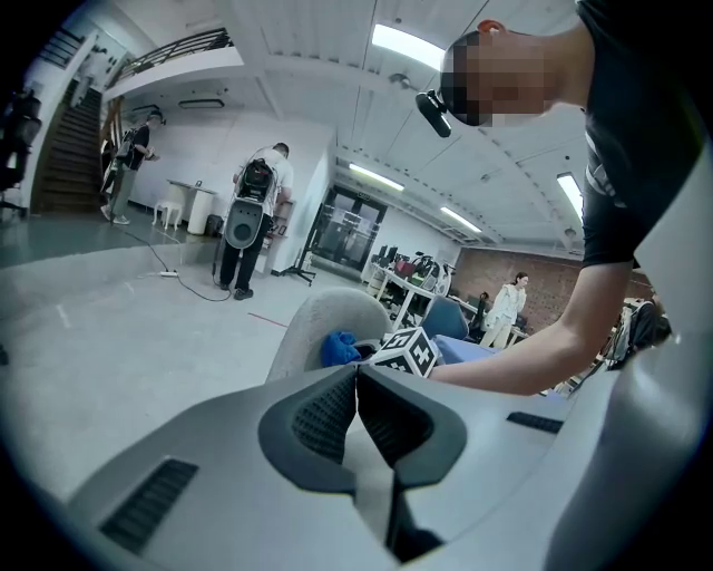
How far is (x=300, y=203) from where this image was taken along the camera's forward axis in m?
2.753

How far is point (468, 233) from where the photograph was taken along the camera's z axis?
4469mm

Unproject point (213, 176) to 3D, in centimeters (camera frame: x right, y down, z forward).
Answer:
(-279.1, -207.5, 238.8)

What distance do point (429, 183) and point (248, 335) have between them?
440.5 cm

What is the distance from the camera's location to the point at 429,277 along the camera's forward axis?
2.167m

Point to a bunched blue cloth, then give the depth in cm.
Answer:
(341, 348), 32.6 cm

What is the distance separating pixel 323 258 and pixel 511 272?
5.335 meters

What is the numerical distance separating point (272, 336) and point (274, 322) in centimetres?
24.0

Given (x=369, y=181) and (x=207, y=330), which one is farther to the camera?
(x=369, y=181)

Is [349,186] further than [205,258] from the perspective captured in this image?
Yes

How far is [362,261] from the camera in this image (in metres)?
4.920

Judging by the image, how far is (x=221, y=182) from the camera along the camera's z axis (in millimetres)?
2445

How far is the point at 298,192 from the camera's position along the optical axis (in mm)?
2684

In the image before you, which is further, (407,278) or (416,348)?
(407,278)

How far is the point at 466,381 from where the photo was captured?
0.230 m

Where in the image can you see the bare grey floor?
[121, 325]

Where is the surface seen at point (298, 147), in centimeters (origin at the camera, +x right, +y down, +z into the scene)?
(-105.7, -245.4, 250.3)

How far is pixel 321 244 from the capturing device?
480.7 cm

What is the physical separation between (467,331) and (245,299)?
7.454 ft
